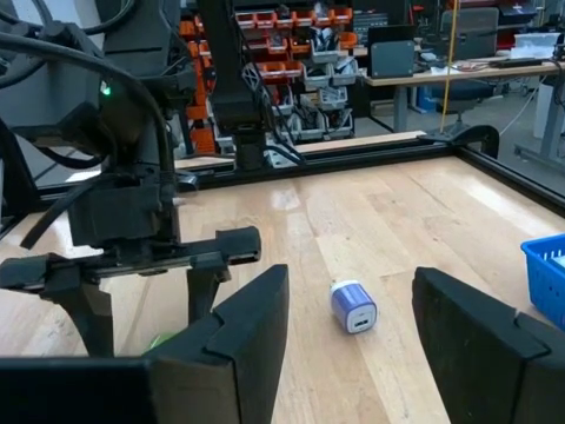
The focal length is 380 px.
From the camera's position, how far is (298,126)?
2.28m

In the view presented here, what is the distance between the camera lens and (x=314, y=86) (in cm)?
215.4

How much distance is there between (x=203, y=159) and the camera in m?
0.76

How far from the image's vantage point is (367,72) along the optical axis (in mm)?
2156

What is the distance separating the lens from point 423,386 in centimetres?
26.2

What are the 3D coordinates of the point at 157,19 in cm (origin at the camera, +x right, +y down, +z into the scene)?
(-9.0, -13.8, 28.0)

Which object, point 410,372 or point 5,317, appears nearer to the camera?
point 410,372

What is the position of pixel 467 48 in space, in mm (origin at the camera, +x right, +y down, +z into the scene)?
(1438, -1265, 2832)

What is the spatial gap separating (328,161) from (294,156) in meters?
0.06

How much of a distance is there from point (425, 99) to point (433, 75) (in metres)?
1.47

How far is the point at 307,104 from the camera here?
7.400 feet

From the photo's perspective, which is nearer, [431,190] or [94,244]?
[94,244]

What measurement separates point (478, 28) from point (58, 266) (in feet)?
11.71

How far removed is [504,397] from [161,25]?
0.30 metres

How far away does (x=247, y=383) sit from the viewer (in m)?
0.07

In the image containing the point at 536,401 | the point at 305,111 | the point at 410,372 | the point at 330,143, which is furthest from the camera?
the point at 305,111

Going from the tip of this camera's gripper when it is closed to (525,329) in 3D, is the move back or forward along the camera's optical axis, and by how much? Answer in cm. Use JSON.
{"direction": "back", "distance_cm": 4.5}

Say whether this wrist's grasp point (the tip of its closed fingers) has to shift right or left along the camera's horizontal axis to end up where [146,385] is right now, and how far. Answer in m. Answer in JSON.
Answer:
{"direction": "left", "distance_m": 0.032}

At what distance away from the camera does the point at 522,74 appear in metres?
2.16

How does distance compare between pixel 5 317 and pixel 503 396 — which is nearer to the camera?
pixel 503 396

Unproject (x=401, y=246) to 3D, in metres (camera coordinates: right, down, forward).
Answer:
(0.137, 0.040, 0.426)

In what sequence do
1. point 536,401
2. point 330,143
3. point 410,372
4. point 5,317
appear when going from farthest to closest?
point 330,143 → point 5,317 → point 410,372 → point 536,401

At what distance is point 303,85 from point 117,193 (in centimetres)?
209.5

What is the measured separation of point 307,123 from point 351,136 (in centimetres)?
28.8

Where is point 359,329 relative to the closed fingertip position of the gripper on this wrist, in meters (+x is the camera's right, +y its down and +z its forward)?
(0.045, 0.079, 0.205)

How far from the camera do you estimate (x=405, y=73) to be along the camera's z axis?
7.001 feet

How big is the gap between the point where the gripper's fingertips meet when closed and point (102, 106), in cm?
19.1
